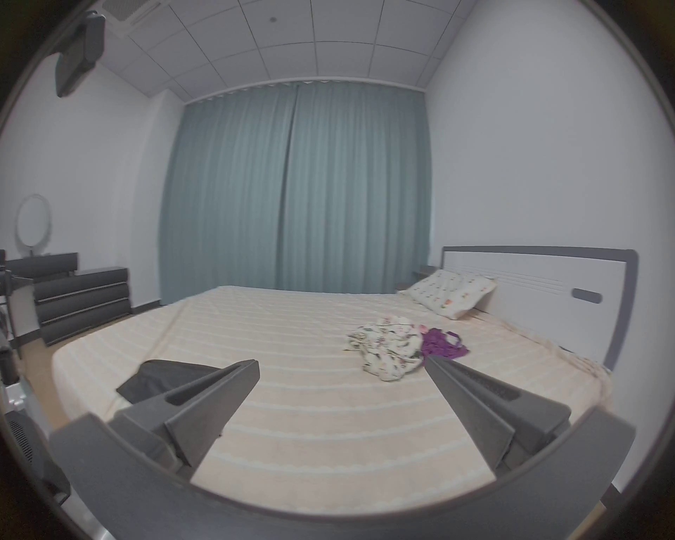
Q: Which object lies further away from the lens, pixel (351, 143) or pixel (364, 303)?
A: pixel (351, 143)
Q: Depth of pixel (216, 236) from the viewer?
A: around 180 centimeters
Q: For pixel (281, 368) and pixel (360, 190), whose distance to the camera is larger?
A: pixel (360, 190)
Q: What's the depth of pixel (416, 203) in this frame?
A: around 182 centimeters
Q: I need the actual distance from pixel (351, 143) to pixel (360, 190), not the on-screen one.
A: around 56 centimeters
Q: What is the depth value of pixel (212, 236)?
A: around 180 centimeters
